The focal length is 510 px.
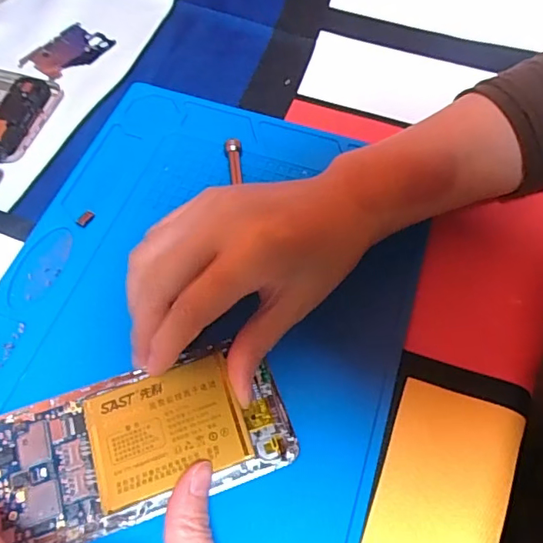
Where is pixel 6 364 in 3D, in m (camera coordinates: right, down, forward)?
(-0.141, 0.049, 0.274)

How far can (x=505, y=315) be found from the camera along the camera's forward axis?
29.4 cm

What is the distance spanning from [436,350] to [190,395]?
0.136 metres

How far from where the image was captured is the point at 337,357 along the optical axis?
276mm

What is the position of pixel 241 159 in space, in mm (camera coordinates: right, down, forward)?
(-20, -75, 344)

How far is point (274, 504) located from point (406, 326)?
11.8 centimetres

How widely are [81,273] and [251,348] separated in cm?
11.9

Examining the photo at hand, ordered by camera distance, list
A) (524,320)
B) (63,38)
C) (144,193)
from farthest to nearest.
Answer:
1. (63,38)
2. (144,193)
3. (524,320)

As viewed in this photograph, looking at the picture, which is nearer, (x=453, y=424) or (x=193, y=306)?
(x=193, y=306)

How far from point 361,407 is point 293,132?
0.636ft

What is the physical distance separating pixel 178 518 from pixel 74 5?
408 mm

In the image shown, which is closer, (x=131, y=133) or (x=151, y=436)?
(x=151, y=436)

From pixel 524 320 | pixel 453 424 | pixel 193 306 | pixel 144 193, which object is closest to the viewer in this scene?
pixel 193 306

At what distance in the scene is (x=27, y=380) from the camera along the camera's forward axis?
26.9 centimetres

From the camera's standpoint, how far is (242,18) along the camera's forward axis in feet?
1.373

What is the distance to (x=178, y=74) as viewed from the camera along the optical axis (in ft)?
1.283

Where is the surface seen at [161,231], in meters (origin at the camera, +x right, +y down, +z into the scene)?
(-0.054, -0.020, 0.255)

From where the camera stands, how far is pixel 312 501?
0.811 ft

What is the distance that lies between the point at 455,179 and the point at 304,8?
0.218 meters

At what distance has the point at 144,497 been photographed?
236 mm

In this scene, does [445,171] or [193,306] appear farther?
[445,171]

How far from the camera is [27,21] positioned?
41.9 centimetres

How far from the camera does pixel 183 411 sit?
250 millimetres
